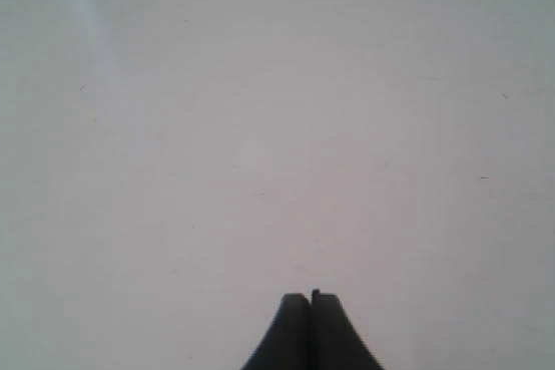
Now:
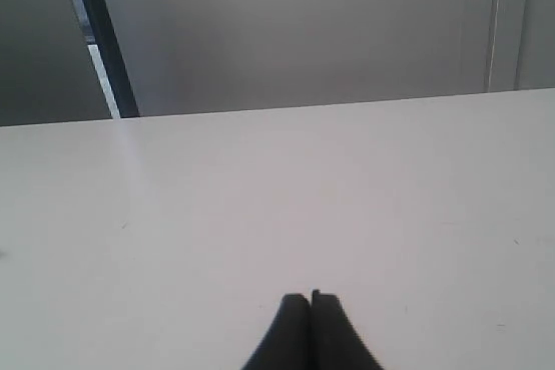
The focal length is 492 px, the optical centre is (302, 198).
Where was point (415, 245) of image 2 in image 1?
[398, 102]
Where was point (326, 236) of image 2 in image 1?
[303, 95]
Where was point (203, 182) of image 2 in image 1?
[168, 41]
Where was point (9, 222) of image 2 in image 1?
out of view
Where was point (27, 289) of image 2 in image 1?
out of view
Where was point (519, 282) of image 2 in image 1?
[506, 136]
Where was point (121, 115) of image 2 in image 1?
out of view
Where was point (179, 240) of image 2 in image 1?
[144, 101]
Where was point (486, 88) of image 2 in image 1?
out of view
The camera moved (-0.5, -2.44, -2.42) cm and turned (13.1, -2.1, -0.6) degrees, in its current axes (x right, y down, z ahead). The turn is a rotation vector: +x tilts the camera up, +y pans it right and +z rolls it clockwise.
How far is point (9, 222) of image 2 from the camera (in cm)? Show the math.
Same point in image 1: out of view, so can't triangulate
Depth ≈ 52.2 cm
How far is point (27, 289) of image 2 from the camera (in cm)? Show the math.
Same point in image 1: out of view, so can't triangulate
Depth ≈ 41.7 cm
